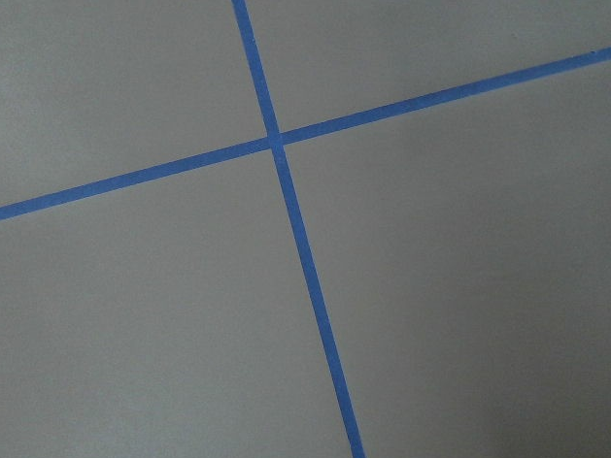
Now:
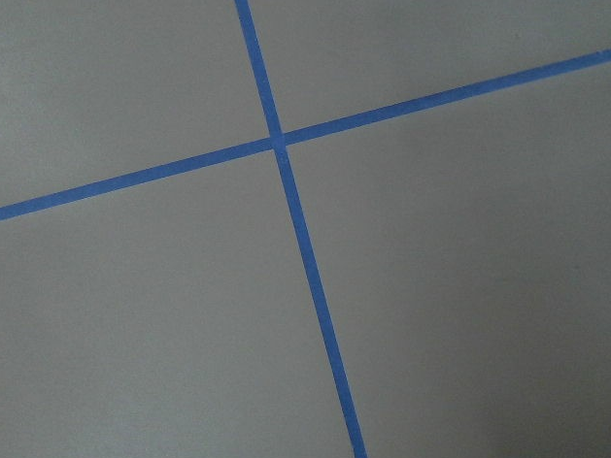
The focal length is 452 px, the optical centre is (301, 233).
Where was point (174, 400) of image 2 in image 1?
[172, 399]
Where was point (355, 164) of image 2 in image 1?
[352, 164]
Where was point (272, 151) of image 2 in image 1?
[269, 151]
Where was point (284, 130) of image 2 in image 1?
[281, 130]
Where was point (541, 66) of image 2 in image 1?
[538, 65]
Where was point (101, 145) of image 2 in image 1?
[99, 145]
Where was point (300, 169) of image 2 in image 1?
[297, 169]
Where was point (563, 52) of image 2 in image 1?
[560, 52]
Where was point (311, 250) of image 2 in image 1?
[308, 250]
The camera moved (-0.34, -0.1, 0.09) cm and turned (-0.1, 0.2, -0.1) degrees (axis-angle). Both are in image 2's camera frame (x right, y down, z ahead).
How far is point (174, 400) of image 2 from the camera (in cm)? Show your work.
In image 1: (172, 399)
Lens distortion: small
With the camera's turn undone = (172, 399) rotated by (0.1, -0.2, 0.1) degrees = (170, 398)
Parallax in x = 170 - 174 = -4 px, too small to triangulate
Depth by eye ≈ 36.5 cm
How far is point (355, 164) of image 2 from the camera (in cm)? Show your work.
In image 1: (352, 164)
Lens distortion: small
With the camera's turn undone = (352, 164) rotated by (0.1, -0.2, 0.1) degrees = (351, 163)
Parallax in x = 351 - 355 = -4 px, too small to triangulate
Depth by eye ≈ 35.9 cm
